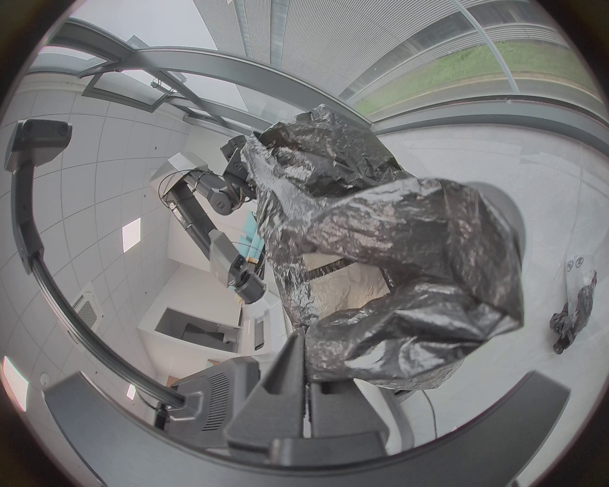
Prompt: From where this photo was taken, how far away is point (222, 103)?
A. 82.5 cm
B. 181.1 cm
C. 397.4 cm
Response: B

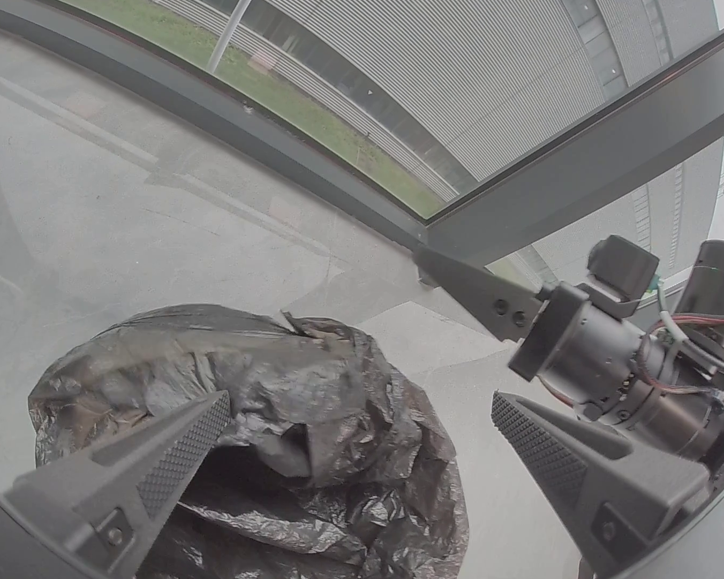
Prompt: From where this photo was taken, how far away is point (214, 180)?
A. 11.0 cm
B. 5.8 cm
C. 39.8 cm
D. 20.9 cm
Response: C

